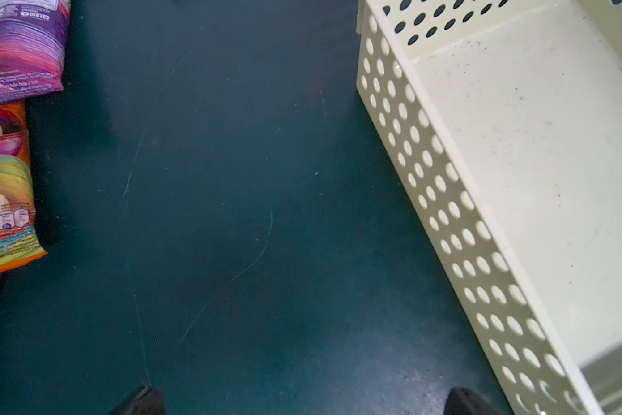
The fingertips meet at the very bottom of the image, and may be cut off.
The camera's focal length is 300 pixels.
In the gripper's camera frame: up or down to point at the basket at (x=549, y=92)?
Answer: up
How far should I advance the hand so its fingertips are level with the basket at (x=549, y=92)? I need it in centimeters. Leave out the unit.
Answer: 17.6
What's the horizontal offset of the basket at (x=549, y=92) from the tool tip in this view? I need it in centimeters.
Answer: right 17.8
